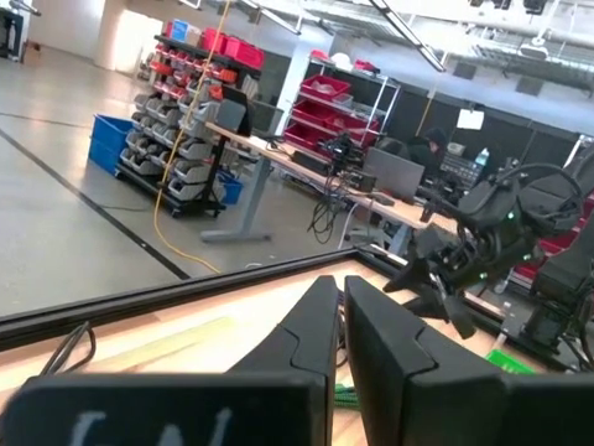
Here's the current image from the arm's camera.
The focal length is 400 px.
Which is more close to camera, the surface at [45, 17] or the surface at [265, 302]?
The surface at [265, 302] is closest.
Which is more close to camera, the surface at [149, 416] or the surface at [442, 31]?
The surface at [149, 416] is closest.
Which is more close to camera, the surface at [253, 71] or the surface at [319, 83]?
The surface at [253, 71] is closest.
At what distance from the camera does the surface at [408, 286] appear? Answer in feet.
Close to 2.0 feet.
What's the distance between the surface at [253, 71] and the surface at [319, 83]? Answer in feet.
approx 7.7 feet
